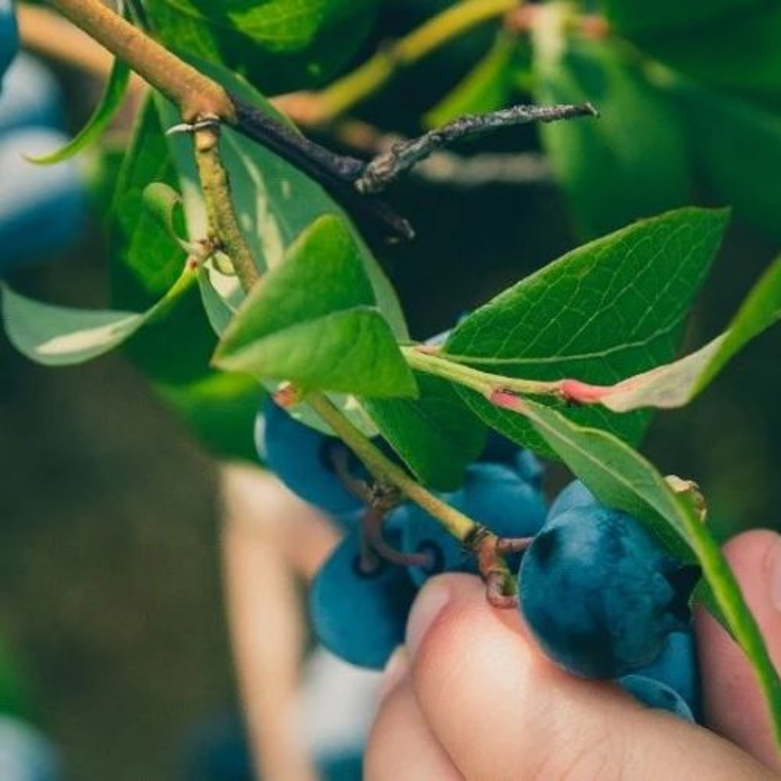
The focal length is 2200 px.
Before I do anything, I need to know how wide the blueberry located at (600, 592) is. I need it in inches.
It's about 0.6 inches across.
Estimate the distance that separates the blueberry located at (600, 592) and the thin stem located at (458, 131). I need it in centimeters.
It comes to 4.6 centimeters.
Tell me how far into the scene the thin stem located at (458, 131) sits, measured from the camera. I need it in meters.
It's 0.208 meters away.
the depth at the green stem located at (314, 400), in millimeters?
I'd say 202 millimeters.
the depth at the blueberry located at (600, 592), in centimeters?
Maybe 19.3 centimeters.
